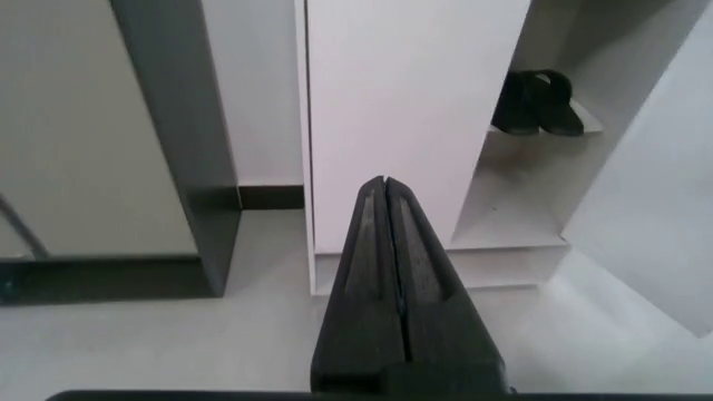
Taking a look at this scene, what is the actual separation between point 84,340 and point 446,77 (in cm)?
69.4

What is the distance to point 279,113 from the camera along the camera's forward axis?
0.711m

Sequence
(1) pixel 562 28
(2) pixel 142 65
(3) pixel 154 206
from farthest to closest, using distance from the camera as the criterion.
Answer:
(1) pixel 562 28 > (3) pixel 154 206 > (2) pixel 142 65

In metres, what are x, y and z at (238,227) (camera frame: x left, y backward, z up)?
(0.254, -0.800, -0.049)

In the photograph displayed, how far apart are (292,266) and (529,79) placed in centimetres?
55.7

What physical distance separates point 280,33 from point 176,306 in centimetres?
51.3

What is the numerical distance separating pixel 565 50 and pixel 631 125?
218mm

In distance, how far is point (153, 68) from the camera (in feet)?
1.361

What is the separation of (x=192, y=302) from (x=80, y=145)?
1.096ft

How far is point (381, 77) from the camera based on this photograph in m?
0.424

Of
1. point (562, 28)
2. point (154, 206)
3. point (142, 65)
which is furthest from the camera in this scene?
point (562, 28)

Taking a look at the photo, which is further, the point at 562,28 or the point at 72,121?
the point at 562,28

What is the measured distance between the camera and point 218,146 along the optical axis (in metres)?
0.672

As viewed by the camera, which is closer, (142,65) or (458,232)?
(142,65)

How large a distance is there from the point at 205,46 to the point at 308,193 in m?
0.311

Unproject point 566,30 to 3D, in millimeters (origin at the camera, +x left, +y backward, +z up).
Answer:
(-383, -648, 316)

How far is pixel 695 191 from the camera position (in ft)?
1.558

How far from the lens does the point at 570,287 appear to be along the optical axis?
75.0 cm

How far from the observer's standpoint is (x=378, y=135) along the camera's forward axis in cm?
47.4

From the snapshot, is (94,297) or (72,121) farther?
(94,297)

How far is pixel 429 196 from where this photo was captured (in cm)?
55.3

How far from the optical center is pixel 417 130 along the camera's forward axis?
18.70 inches

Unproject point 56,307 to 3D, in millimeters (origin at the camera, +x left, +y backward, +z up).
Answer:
(524, -633, -180)
